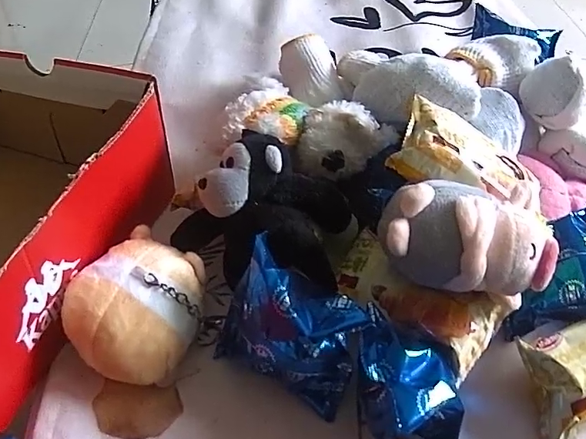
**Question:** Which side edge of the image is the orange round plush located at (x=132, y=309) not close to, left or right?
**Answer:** right

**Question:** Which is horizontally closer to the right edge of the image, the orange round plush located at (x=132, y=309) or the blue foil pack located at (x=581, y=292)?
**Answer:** the blue foil pack

